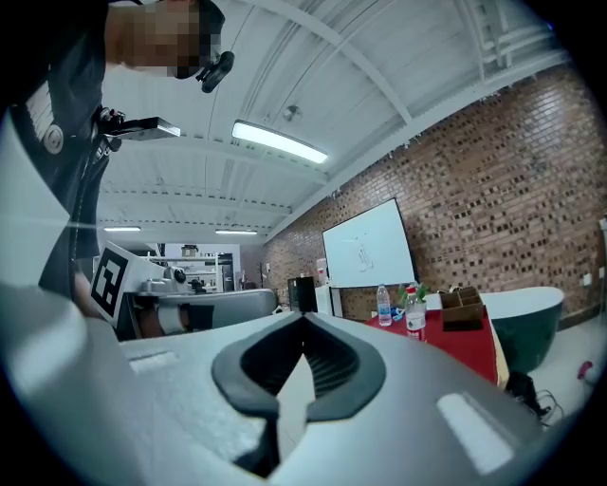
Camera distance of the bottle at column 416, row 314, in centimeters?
38.3 centimeters
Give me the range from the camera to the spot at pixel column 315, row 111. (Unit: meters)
1.432 meters
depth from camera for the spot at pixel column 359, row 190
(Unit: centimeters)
207.9 centimeters
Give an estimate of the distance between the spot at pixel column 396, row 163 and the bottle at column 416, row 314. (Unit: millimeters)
1943 millimeters
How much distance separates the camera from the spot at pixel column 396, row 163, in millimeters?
1572 millimeters
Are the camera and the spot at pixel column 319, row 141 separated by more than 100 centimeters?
yes
